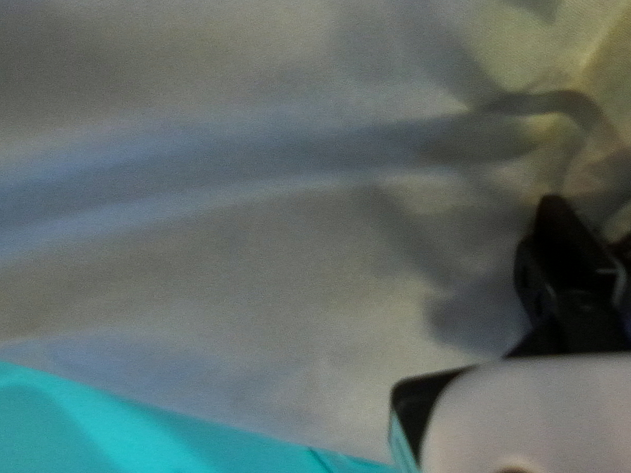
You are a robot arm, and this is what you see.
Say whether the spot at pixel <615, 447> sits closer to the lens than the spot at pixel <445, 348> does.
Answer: yes
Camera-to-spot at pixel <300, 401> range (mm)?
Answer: 176 mm
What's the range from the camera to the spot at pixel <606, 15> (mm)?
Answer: 161 mm
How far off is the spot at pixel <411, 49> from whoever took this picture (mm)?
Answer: 161 mm
